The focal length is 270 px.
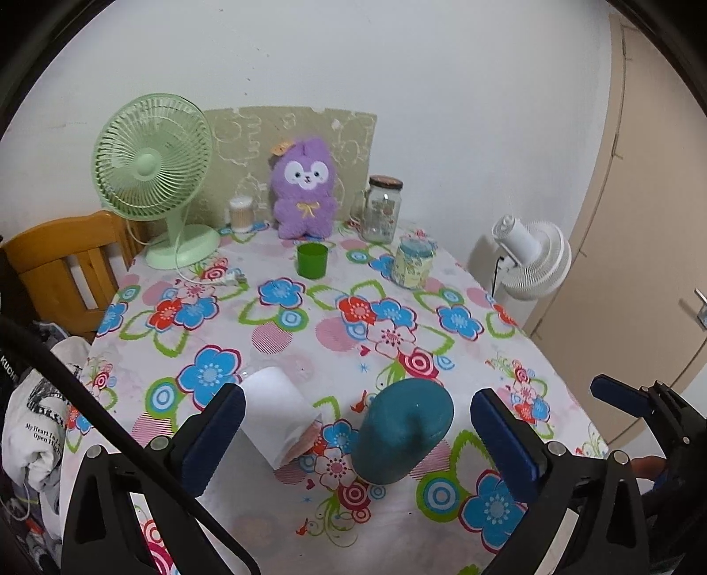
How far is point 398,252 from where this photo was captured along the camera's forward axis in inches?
17.42

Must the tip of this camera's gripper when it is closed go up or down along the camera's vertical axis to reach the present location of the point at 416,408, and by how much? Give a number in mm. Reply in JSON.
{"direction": "down", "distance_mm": 30}

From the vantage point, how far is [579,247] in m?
0.91

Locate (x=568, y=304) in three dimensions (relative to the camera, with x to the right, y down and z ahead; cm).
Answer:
(101.9, -1.7, 101.5)

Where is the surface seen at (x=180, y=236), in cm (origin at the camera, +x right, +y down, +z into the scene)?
(-35.2, -14.4, 44.8)

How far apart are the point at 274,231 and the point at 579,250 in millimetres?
1261

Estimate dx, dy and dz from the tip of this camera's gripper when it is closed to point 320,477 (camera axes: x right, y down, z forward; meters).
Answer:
(-0.032, 0.120, 0.083)

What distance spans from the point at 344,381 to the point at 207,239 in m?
0.41

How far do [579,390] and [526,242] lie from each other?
86.0 centimetres

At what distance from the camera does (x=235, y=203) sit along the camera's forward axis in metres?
0.52

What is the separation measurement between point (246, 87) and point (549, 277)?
2.962 ft

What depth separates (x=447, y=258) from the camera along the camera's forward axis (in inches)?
22.91

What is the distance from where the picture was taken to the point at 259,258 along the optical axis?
0.48 meters

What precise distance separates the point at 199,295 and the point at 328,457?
0.31m

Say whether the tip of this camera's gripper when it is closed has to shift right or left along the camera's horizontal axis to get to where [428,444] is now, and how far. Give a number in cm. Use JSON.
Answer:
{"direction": "right", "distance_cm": 4.7}

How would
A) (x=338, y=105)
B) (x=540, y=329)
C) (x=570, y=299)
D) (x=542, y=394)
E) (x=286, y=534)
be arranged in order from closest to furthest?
(x=286, y=534) < (x=542, y=394) < (x=338, y=105) < (x=570, y=299) < (x=540, y=329)

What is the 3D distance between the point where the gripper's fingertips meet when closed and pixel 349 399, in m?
0.17

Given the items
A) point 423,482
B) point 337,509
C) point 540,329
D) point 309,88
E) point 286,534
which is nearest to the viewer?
point 286,534

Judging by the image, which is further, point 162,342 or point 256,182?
point 256,182

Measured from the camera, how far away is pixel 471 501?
0.20 meters

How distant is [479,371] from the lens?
336 millimetres

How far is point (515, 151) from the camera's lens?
66.0cm

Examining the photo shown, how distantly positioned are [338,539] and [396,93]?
778 millimetres

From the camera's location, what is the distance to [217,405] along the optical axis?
0.288ft

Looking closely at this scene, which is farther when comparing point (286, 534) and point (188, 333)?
point (188, 333)

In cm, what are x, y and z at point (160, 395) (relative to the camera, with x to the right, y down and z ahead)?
(-22.5, 10.0, 24.0)
